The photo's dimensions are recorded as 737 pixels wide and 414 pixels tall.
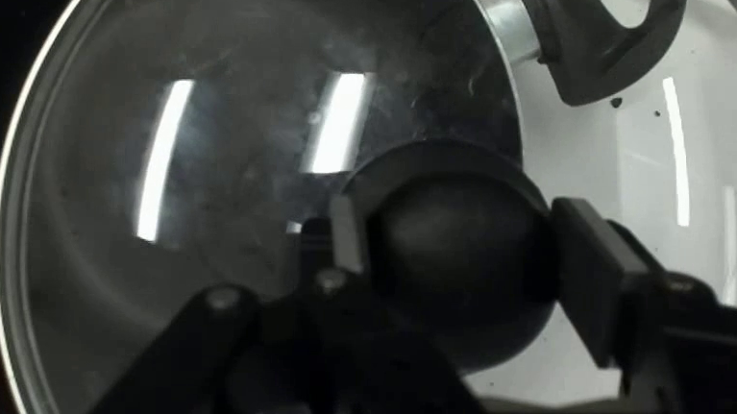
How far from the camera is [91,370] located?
21.0 cm

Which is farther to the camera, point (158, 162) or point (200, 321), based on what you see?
point (158, 162)

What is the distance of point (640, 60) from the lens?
0.264 meters

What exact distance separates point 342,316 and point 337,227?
36 mm

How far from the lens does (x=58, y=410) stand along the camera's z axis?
0.207 metres

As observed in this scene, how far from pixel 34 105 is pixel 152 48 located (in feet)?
0.126

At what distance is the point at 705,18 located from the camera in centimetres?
36.9

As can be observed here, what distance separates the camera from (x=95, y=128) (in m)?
0.209

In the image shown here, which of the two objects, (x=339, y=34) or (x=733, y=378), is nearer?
(x=733, y=378)

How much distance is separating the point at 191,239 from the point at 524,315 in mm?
103

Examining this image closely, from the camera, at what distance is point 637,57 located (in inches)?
10.37

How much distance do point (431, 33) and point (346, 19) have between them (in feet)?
0.088

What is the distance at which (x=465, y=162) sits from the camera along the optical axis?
6.83 inches

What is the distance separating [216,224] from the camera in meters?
0.213

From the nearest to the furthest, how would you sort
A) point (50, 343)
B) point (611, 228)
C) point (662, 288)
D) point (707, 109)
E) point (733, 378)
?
point (733, 378) → point (662, 288) → point (611, 228) → point (50, 343) → point (707, 109)

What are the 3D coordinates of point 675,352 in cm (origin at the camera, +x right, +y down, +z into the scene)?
(4.3, 2.0, 10.4)

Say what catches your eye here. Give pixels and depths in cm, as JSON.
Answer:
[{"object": "lid", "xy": [229, 182], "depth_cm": 21.3}]

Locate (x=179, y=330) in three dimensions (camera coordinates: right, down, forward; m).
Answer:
(-0.030, 0.019, 0.110)
